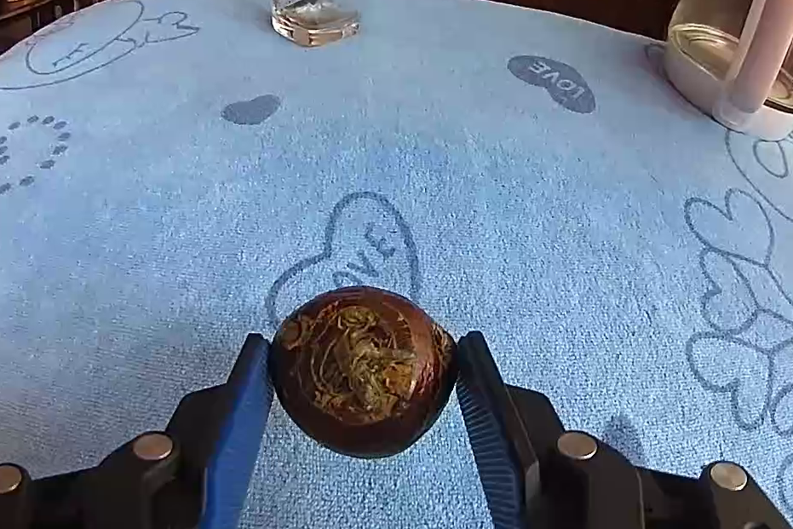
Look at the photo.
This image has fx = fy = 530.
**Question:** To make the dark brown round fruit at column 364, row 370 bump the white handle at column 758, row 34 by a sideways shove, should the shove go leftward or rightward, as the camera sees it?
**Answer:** rightward

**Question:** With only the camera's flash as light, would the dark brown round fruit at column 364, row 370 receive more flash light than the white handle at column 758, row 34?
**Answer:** yes

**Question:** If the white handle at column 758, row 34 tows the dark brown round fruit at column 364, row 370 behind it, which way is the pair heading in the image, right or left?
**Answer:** right

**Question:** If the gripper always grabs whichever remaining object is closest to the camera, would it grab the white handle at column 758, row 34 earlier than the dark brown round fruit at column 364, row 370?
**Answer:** no

